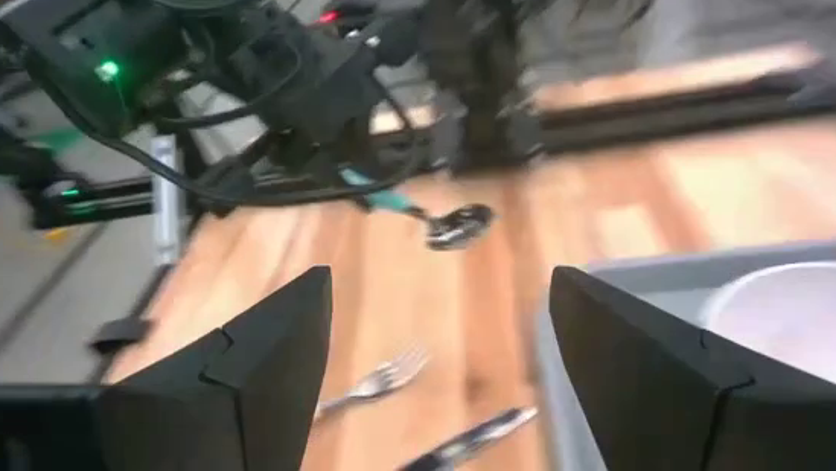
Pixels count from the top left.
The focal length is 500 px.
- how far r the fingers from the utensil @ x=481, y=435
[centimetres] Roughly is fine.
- About 26 cm
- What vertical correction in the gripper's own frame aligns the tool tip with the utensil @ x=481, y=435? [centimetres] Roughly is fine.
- 20 cm down
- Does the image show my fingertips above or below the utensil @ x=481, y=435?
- Above
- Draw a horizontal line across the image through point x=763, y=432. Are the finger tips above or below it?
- Above
